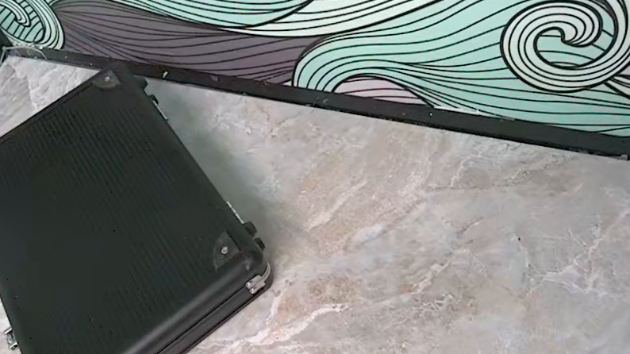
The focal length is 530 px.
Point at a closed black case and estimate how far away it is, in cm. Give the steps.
Location: (109, 239)
Edge pixels: (3, 308), (205, 174)
Apparent size = sqrt((205 - 3)^2 + (308 - 174)^2) = 242 px
Real size: about 20.7 cm
Depth = focal length * real size / apparent size = 530 * 20.7 / 242 = 45.3 cm
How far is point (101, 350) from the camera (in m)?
0.43
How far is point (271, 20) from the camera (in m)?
0.58
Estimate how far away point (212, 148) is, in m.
0.60
